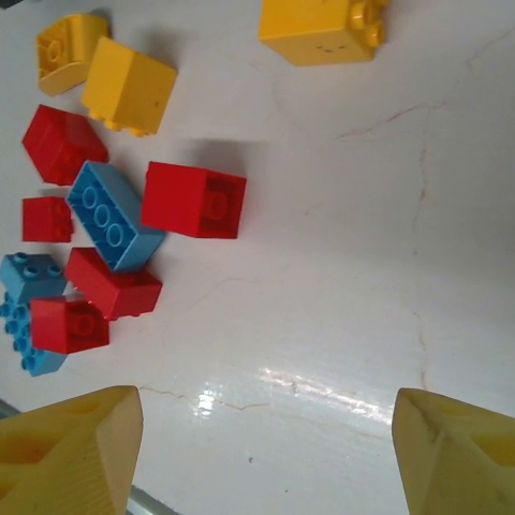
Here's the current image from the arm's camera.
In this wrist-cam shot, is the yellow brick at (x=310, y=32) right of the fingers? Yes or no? Yes
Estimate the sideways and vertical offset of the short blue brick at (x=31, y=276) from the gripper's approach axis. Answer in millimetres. It's 157 mm to the left and 65 mm down in the gripper's frame.
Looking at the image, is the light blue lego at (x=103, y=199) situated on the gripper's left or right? Looks like left.
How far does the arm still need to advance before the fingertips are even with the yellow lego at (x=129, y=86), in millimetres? 166 mm more.
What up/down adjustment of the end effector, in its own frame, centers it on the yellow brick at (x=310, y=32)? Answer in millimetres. In the gripper's frame, the vertical correction needed to align with the yellow brick at (x=310, y=32) is 77 mm up.
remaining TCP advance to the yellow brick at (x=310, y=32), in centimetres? 11 cm more.
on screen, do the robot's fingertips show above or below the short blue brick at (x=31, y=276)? The robot's fingertips appear below the short blue brick at (x=31, y=276) in the frame.
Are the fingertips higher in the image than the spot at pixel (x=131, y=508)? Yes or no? Yes.
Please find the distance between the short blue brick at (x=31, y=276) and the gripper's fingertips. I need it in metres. I'd put it at 0.24 m.
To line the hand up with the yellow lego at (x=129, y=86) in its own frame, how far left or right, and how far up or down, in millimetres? Aligning the claw with the yellow lego at (x=129, y=86) in the end effector's frame takes 72 mm to the left and 54 mm up.
